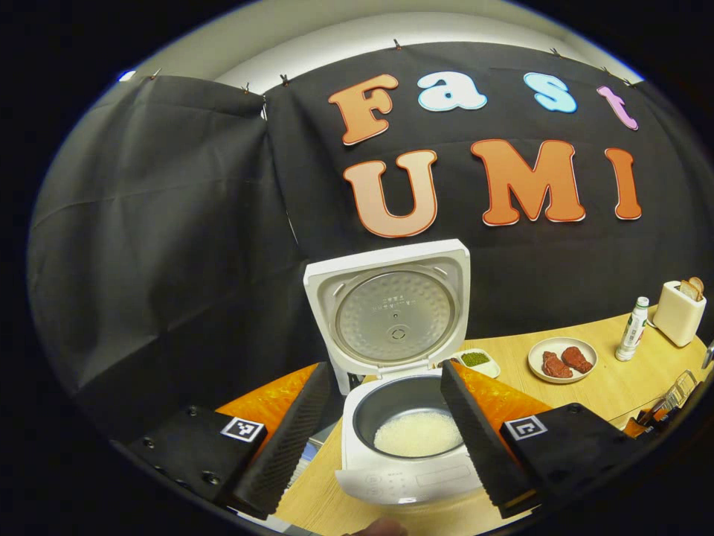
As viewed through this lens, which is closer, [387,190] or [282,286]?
[387,190]

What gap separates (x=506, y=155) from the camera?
0.52 meters

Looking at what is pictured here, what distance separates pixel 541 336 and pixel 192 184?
1.20 m

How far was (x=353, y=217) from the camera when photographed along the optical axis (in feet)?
2.93

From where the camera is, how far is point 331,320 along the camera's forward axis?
35.6 cm

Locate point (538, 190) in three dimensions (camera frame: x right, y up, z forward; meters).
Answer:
(0.513, 0.257, 0.500)

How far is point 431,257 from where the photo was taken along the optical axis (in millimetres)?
303

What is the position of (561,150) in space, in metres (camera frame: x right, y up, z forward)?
(0.596, 0.411, 0.420)

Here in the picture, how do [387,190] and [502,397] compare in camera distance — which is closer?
[502,397]

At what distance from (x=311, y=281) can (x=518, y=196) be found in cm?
61.8

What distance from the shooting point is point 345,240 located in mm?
941

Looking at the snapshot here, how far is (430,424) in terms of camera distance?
0.34 metres

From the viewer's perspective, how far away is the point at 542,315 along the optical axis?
0.57 meters

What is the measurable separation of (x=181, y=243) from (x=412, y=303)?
60.3 centimetres

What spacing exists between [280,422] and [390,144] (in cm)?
84.9

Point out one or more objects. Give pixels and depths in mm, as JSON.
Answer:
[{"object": "white rice cooker", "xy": [405, 417], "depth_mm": 377}]

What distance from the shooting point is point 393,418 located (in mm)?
380

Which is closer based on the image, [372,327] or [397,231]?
[372,327]
